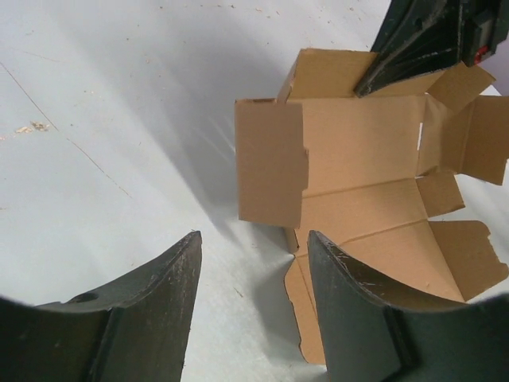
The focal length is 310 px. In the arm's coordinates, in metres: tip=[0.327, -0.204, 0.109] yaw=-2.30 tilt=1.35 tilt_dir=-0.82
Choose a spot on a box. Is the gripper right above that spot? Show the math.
Box: at (339, 165)
Going straight down, the gripper lands at: (207, 276)
Offset right in the image ≈ 0.120 m
Offset up in the image ≈ 0.113 m
Image right, in the arm's axes = (cos(yaw), sin(yaw)) = (cos(-2.30), sin(-2.30)) = (-0.666, -0.746)
Image up, in the arm's axes = (-sin(yaw), cos(yaw)) = (0.746, -0.666)
Move = offset right · image right + offset up · image up = 0.120 · (-0.666, -0.746) + 0.113 · (0.746, -0.666) = (0.004, -0.165) m
New position = tip + move = (0.327, -0.204) + (0.004, -0.165) = (0.331, -0.369) m
Distance to move = √(0.004² + (-0.165)²) = 0.165 m
Lined up (within 0.02 m)? 0.165 ≥ 0.02, so no
